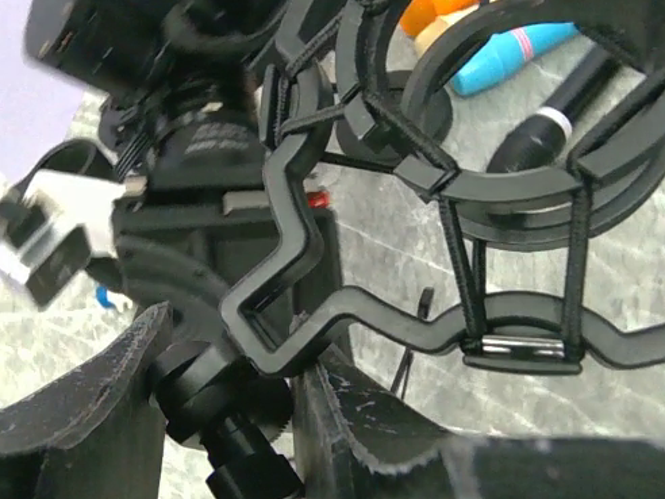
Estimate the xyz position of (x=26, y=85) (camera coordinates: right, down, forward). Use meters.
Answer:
(-0.389, -0.209, 0.699)

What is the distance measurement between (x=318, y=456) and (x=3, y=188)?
0.226m

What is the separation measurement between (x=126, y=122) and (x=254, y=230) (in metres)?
0.125

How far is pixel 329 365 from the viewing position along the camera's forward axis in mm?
106

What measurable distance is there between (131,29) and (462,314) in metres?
0.226

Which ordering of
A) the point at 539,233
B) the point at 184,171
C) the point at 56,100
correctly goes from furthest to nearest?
1. the point at 56,100
2. the point at 184,171
3. the point at 539,233

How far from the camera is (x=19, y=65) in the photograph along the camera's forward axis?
68.9cm

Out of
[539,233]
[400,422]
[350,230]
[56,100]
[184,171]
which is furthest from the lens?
[56,100]

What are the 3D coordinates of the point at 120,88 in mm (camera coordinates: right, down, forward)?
(-105, -80, 280)

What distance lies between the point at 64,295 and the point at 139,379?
58.8cm

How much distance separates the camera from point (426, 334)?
0.107 meters

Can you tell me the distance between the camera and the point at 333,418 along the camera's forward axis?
82 millimetres

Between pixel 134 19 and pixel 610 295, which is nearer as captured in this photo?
pixel 134 19

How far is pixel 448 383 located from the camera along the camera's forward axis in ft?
1.531

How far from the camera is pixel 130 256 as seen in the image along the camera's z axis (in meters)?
0.248

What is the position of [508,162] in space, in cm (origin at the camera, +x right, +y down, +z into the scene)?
(14.1, -7.0, 49.7)

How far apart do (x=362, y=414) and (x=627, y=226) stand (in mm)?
461

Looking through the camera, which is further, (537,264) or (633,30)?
(537,264)

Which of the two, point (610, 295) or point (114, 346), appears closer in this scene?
point (114, 346)

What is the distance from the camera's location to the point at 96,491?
0.073m

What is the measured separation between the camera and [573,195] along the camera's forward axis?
0.322 feet

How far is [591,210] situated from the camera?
101 mm

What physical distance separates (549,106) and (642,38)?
434 mm
